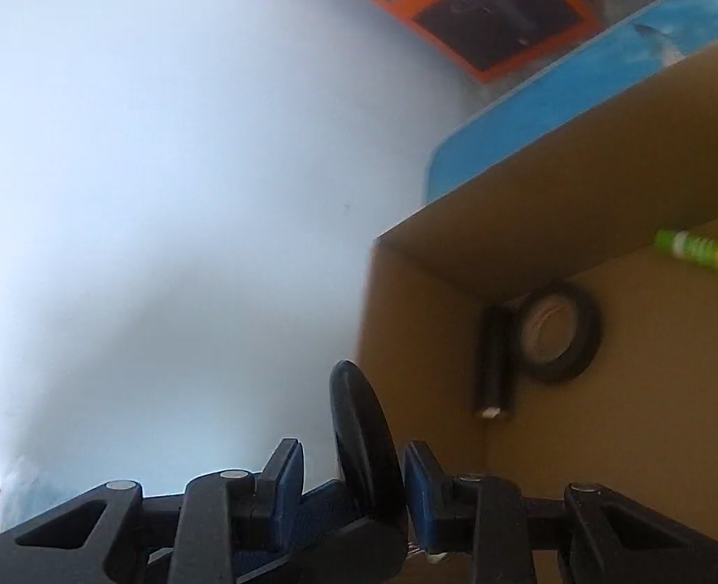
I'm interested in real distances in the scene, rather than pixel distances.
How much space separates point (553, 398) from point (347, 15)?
1.224 meters

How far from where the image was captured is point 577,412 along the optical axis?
285 millimetres

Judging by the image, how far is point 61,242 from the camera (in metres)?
0.738

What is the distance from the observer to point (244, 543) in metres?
0.088

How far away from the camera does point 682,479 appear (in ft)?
0.701

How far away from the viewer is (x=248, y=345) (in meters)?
0.897

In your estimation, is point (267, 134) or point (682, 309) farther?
point (267, 134)

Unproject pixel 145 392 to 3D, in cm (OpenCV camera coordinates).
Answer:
(-34.2, 15.6, 77.3)

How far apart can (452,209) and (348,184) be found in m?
0.847

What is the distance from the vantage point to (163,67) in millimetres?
905

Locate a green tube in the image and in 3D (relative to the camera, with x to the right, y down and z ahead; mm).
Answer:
(705, 253), at (188, -24, 238)

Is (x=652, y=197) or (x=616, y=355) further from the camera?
(x=616, y=355)

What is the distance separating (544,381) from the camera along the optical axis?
0.995 feet

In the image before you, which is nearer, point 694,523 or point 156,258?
point 694,523

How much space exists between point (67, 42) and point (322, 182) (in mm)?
600

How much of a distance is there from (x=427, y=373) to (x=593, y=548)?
251 millimetres

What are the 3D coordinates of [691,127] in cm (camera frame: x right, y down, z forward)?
(14.8, -7.6, 19.1)

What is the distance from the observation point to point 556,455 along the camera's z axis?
11.27 inches
